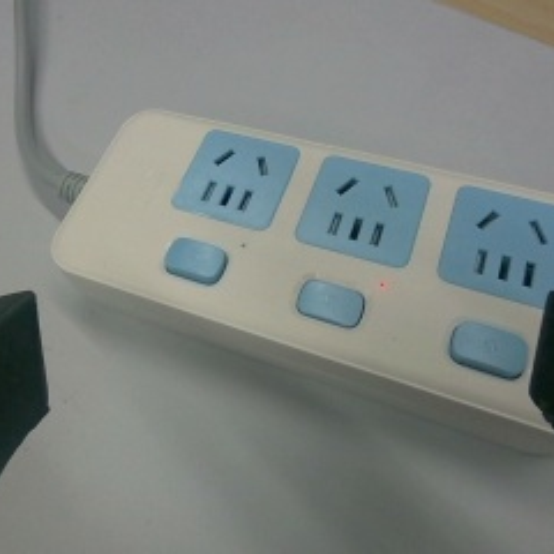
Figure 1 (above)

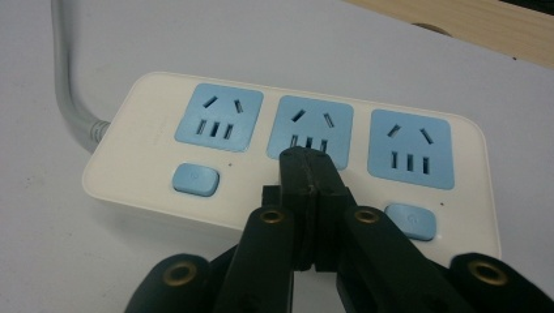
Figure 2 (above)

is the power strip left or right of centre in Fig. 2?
Left

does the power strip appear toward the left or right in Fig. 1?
Right

